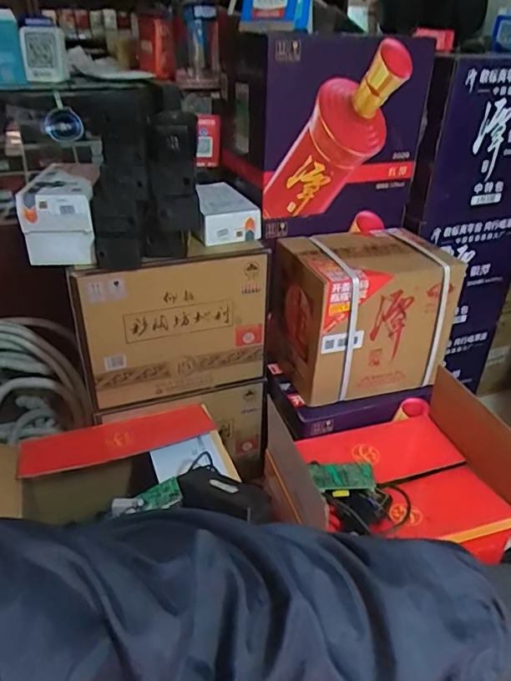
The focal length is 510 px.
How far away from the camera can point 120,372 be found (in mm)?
1020

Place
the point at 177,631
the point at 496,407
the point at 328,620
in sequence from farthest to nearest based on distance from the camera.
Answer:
the point at 496,407 → the point at 328,620 → the point at 177,631

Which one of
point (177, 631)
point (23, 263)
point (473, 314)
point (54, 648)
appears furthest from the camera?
point (473, 314)

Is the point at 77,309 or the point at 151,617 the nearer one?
the point at 151,617

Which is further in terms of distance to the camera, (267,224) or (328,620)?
(267,224)

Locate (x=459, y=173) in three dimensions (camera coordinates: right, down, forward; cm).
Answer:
(44.3, -36.3, 110.7)

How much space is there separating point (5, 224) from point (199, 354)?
53.5cm

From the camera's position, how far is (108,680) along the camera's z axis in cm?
21.4

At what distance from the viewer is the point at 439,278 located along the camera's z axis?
3.254 ft

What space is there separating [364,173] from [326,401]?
19.64 inches

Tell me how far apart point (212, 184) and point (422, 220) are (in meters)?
0.48

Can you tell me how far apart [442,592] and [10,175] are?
120.5 centimetres

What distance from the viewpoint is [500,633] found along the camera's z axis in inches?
11.97

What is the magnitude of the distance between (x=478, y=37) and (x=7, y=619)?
1717mm

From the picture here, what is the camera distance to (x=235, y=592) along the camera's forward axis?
259 millimetres

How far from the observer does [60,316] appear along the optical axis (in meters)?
1.31

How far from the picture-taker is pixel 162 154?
85.8cm

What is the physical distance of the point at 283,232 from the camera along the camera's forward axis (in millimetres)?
1104

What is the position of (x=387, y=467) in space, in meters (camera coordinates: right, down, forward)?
(0.260, 0.252, 1.010)

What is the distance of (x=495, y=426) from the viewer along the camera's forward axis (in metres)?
0.92

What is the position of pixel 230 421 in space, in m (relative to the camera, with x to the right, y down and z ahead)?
(-0.058, 0.190, 1.202)

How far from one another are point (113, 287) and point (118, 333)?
0.319ft

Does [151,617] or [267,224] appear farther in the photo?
[267,224]
